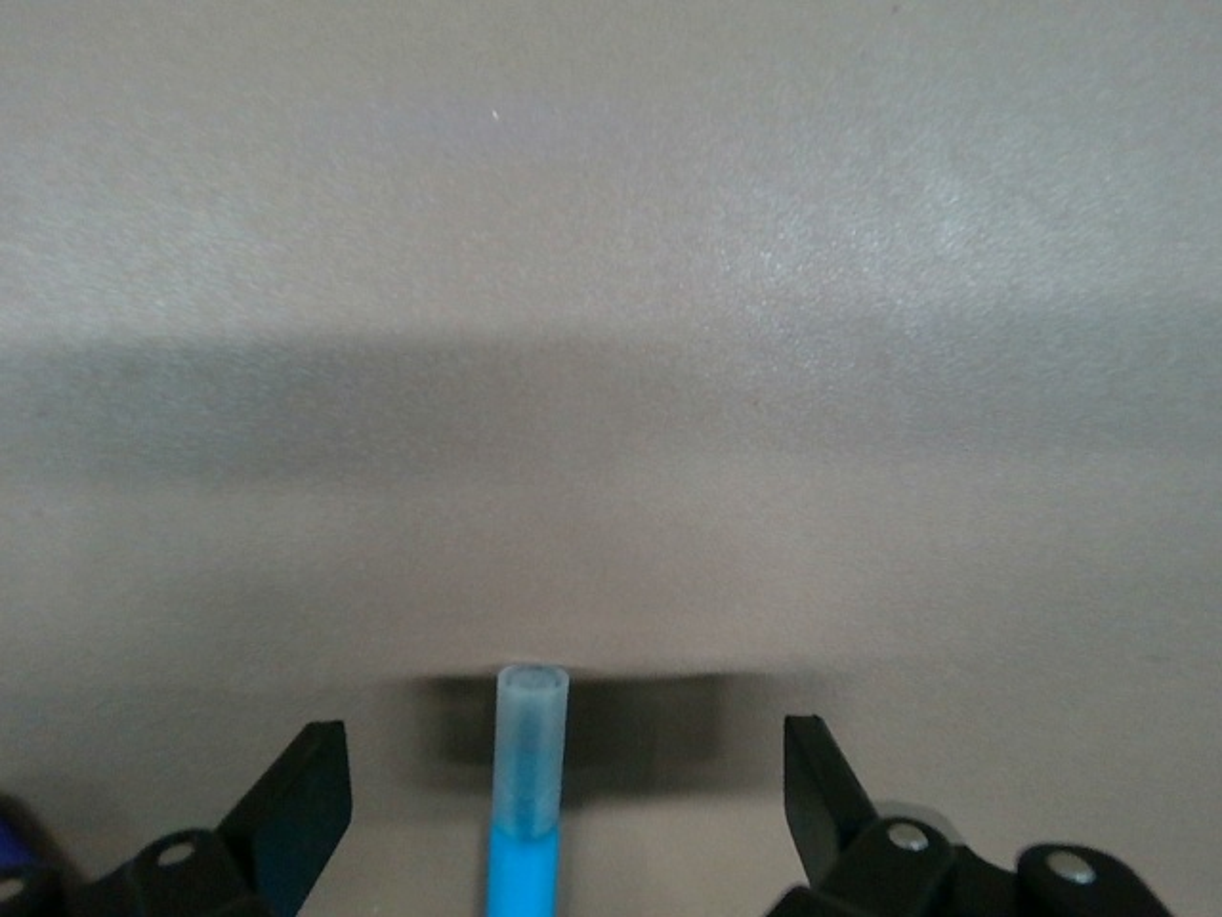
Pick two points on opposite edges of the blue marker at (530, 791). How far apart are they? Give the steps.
True size ≈ 1.4 cm
Opposite edges: (494, 789), (561, 793)
Size in the image = √((561 − 494)² + (793 − 789)²) = 67 px
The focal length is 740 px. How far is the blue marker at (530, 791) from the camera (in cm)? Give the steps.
Distance = focal length × true size / size in the image = 740 × 1.4 / 67 = 15.5 cm
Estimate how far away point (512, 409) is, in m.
0.153
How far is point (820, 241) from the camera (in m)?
0.148
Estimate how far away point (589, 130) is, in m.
0.144
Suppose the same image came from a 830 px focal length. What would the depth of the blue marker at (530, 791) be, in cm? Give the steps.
Distance = focal length × true size / size in the image = 830 × 1.4 / 67 = 17.3 cm
